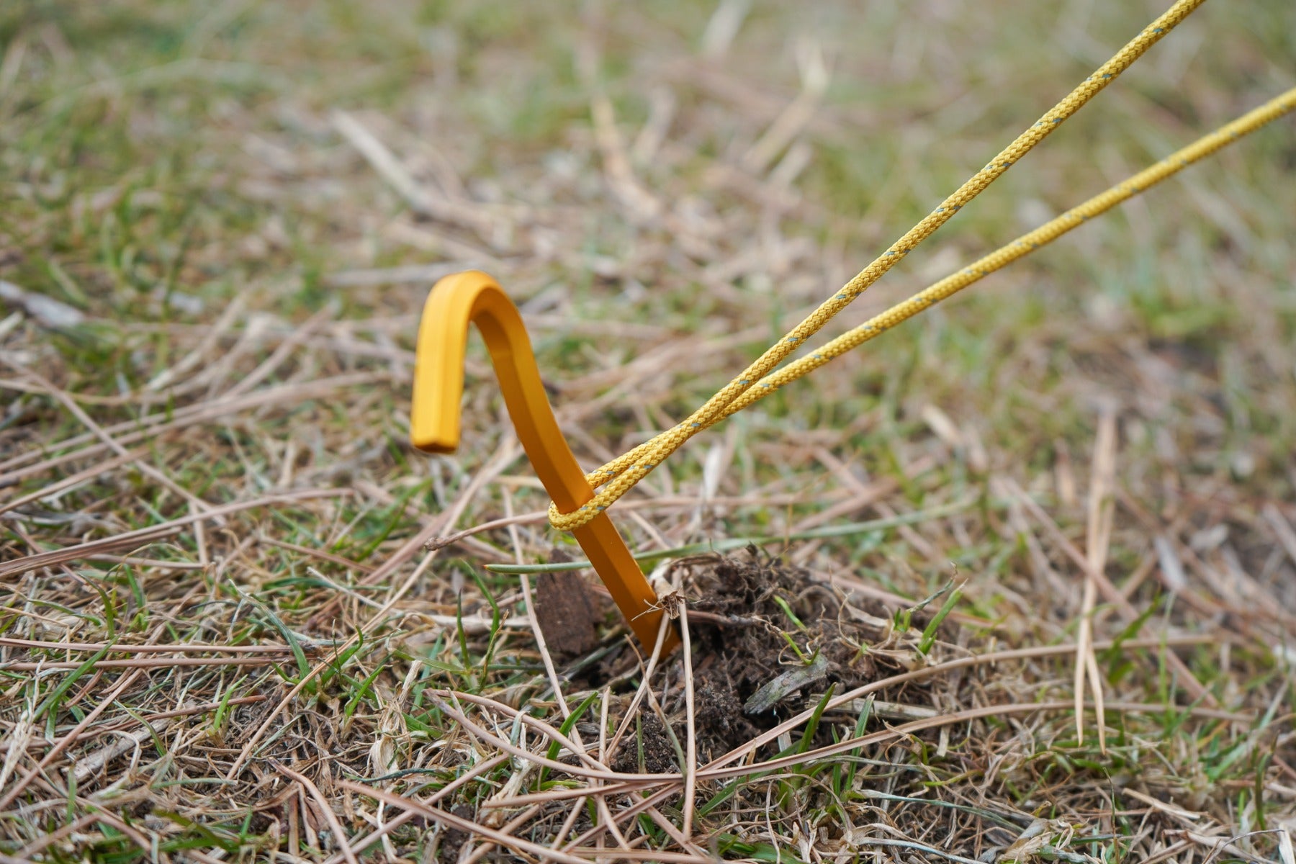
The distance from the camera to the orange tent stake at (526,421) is 16 centimeters.
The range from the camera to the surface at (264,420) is 24 centimeters.
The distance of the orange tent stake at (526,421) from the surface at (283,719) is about 7 centimeters.
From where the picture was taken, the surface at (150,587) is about 20 centimeters away.
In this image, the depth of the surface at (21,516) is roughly 20 centimeters.
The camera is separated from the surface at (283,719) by 18 centimeters.
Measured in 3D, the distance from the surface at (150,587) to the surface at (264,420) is 5 centimeters.
